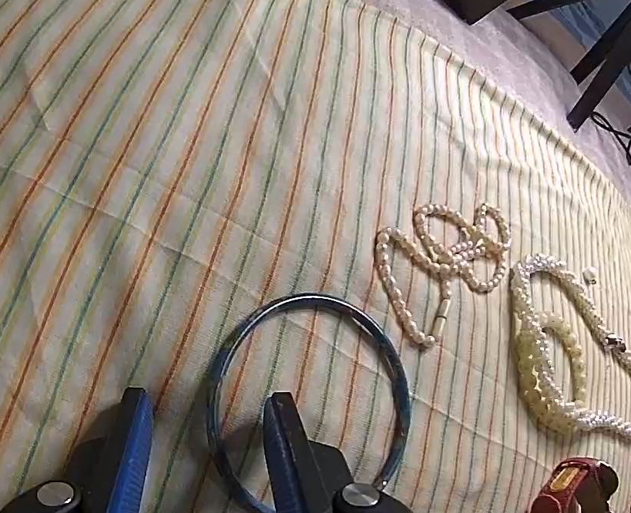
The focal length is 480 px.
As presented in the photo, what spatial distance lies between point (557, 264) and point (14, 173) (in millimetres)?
246

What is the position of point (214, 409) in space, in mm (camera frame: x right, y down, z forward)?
(-26, 41, 120)

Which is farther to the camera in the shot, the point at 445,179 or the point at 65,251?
the point at 445,179

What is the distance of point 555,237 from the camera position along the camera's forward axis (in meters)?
0.252

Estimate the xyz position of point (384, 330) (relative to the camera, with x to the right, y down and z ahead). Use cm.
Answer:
(2.4, 2.5, 16.2)

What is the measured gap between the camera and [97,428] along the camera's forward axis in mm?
103

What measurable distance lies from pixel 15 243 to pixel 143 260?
0.117 feet

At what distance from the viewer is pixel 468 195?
0.713ft

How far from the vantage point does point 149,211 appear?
129 mm

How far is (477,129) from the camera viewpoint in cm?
24.3

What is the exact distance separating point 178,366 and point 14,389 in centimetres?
4.4

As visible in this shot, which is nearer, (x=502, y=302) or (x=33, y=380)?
(x=33, y=380)

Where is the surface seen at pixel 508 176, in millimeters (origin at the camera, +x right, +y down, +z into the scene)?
(108, -44, 244)

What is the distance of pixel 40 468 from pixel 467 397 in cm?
15.1

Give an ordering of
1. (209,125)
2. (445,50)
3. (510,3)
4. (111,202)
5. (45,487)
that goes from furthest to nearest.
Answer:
(510,3)
(445,50)
(209,125)
(111,202)
(45,487)

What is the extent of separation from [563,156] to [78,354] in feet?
1.045

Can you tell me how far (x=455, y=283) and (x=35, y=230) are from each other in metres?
0.155

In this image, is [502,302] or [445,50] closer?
[502,302]

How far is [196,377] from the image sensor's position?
121mm

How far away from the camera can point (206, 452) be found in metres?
0.116

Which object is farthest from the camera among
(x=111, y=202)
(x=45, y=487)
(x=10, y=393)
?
(x=111, y=202)

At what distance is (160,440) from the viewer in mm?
111

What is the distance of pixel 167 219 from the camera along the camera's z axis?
13.1 centimetres
